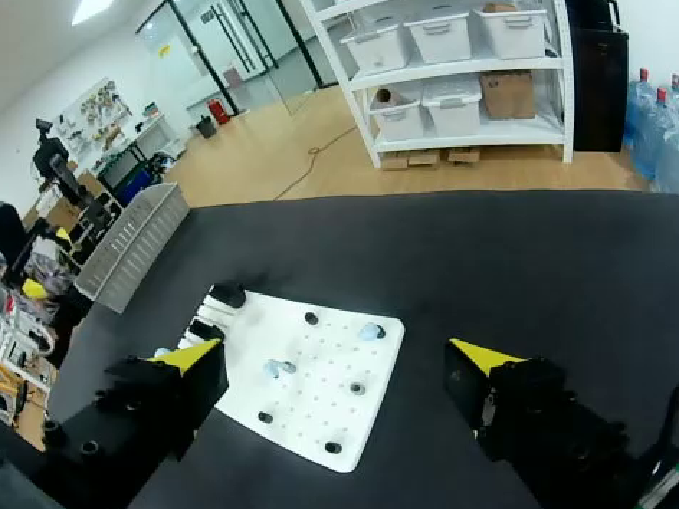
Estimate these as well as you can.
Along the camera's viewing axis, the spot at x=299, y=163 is 2241 millimeters out.
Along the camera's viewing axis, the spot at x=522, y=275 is 268 millimeters out.
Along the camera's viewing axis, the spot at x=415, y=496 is 183 millimeters out.
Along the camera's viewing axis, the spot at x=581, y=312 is 215 millimeters out.
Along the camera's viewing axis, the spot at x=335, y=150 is 2156 millimeters out.
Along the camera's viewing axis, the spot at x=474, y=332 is 257 millimeters out.
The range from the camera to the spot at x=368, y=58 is 1270 millimeters.
